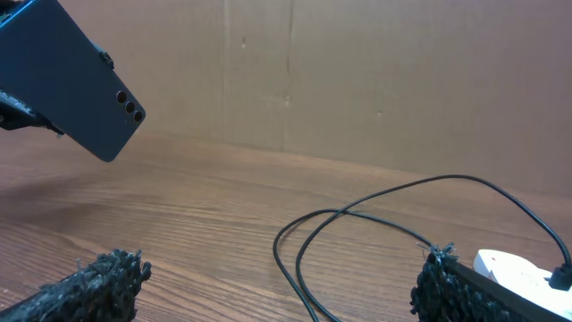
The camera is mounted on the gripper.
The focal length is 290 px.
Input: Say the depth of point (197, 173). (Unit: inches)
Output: Maybe 21.4 in.
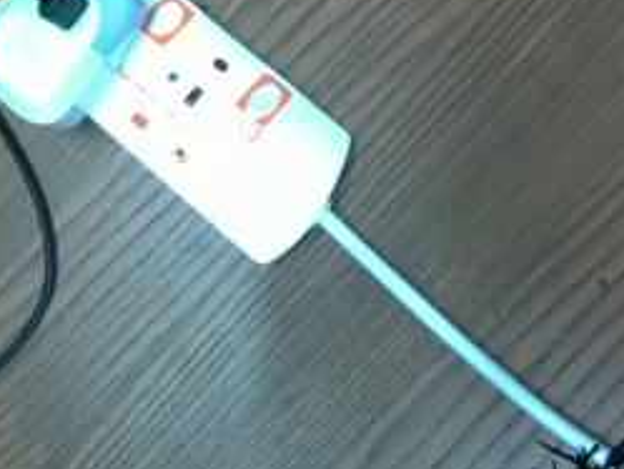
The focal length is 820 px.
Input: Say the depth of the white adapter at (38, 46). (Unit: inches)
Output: Maybe 11.9 in.
